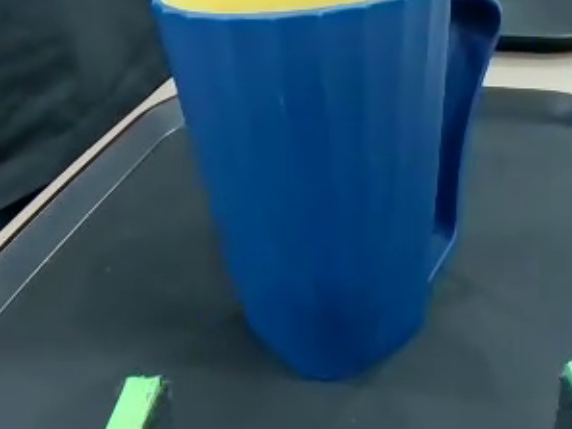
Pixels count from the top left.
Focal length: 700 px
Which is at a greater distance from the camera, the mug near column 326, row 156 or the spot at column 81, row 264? I think the spot at column 81, row 264.
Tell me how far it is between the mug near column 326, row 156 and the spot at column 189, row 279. I'd say 11.3 cm.
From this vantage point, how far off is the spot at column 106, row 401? That's 21.5 cm.
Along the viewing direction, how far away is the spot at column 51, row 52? I'd say 41.5 cm.
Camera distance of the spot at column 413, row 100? Its depth is about 16.9 cm.
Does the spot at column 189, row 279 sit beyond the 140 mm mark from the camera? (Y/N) Y
